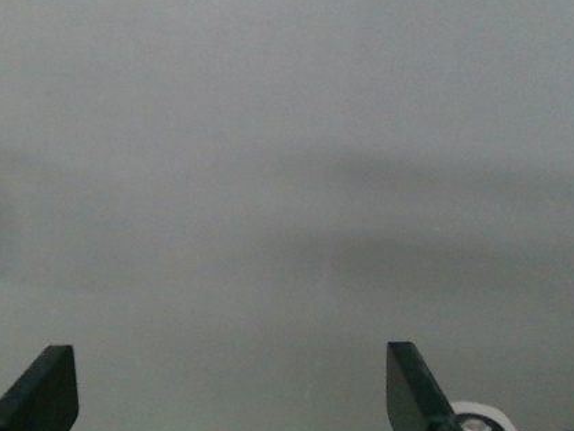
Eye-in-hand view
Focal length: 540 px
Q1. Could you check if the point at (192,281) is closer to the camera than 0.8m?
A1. yes

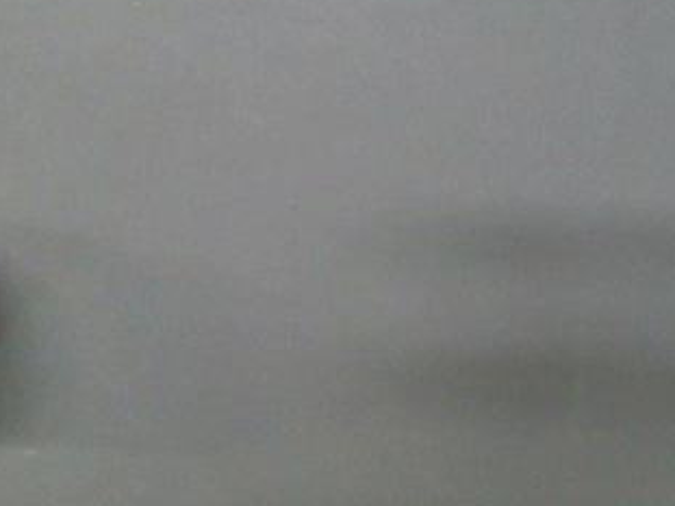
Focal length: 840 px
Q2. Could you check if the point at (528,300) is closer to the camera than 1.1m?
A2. yes

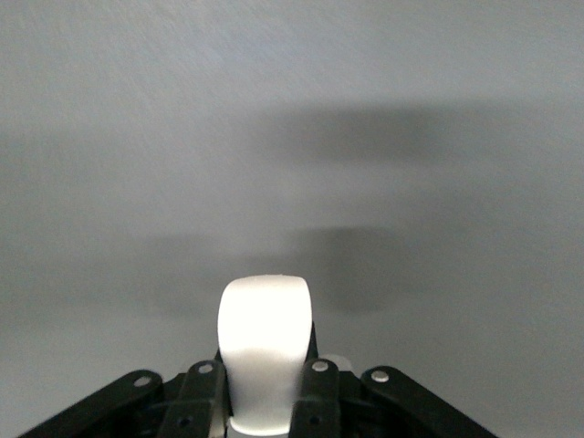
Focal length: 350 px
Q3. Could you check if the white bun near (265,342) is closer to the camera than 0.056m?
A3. no

